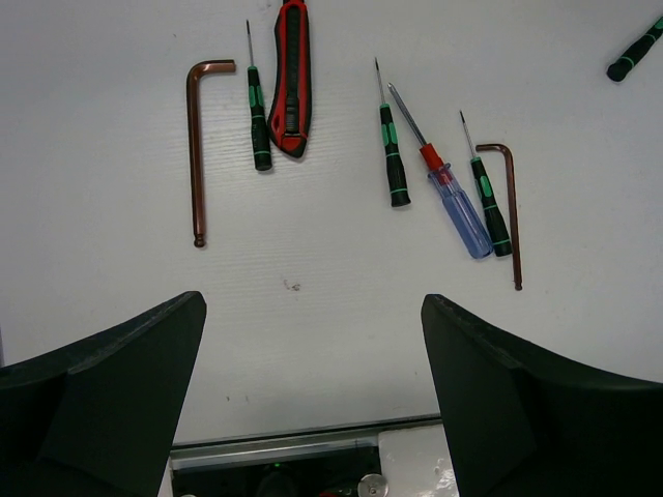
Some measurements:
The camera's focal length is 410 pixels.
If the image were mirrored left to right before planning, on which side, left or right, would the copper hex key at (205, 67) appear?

Right

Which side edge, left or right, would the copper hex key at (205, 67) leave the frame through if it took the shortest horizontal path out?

Left

